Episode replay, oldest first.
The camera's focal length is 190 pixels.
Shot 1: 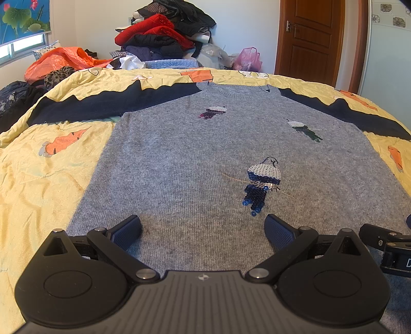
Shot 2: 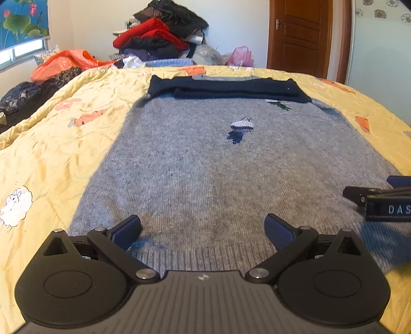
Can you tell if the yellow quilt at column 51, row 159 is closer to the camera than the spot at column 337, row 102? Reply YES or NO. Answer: YES.
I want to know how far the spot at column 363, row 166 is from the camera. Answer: 19.0 centimeters.
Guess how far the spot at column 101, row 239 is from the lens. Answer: 7.9 centimeters.
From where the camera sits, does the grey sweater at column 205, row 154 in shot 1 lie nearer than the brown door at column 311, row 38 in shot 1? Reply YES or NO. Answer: YES.
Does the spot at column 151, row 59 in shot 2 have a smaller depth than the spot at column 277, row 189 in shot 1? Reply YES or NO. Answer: NO.
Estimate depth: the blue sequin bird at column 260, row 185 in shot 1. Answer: 17.1 centimeters.
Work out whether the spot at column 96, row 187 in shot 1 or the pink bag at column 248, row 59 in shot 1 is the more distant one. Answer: The pink bag at column 248, row 59 in shot 1.
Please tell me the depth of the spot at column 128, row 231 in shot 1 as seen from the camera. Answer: 11.1 centimeters.
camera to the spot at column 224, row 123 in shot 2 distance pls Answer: 27.3 centimeters.
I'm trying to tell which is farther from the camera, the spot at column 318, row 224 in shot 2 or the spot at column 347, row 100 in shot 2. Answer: The spot at column 347, row 100 in shot 2.
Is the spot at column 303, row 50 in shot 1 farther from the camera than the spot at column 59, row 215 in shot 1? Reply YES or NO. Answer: YES.
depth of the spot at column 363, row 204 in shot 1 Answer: 14.6 centimeters.
